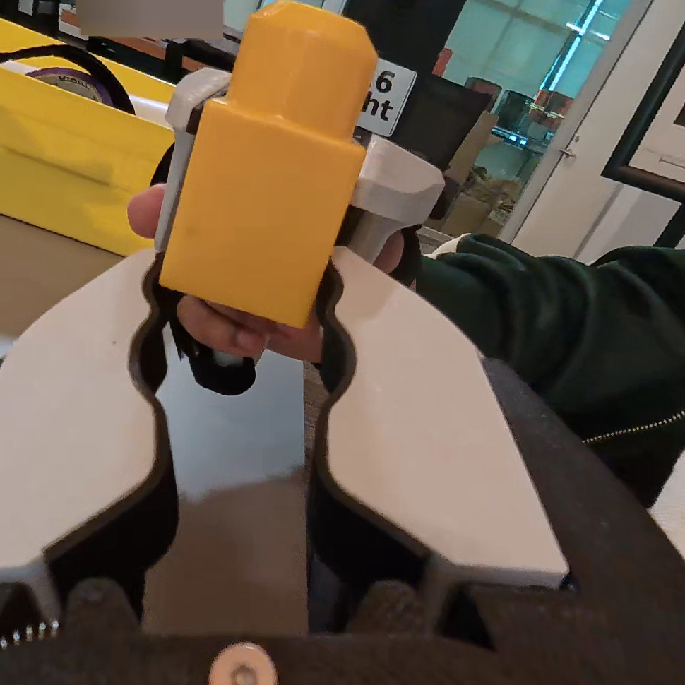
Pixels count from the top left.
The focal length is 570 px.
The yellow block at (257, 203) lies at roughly 106 millimetres from the camera.
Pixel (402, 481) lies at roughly 76 millimetres from the camera.
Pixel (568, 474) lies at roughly 80 millimetres from the camera.
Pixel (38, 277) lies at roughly 321 millimetres from the camera.
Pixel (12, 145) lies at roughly 336 millimetres from the camera.
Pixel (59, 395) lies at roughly 81 millimetres from the camera.
